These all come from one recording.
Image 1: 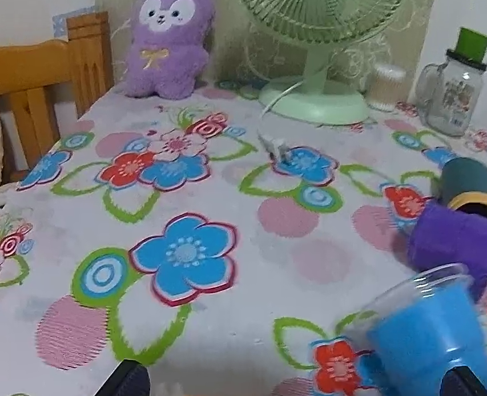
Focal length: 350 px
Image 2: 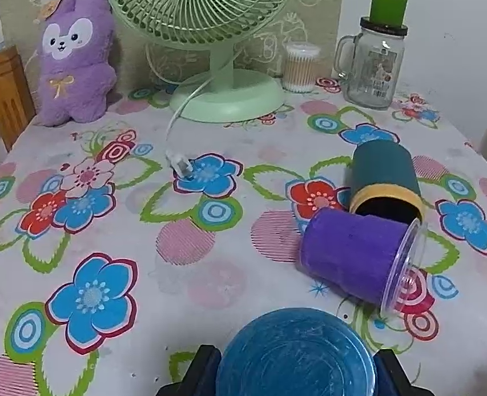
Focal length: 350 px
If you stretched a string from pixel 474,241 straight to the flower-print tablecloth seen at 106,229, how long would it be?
0.368 m.

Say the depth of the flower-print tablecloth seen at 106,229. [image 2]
0.324 m.

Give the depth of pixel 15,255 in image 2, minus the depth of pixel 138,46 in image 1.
-0.198 m.

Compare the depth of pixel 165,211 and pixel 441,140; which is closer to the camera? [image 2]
Pixel 165,211.

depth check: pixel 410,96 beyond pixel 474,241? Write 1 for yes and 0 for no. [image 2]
1

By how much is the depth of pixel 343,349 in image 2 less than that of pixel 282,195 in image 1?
0.235 m.

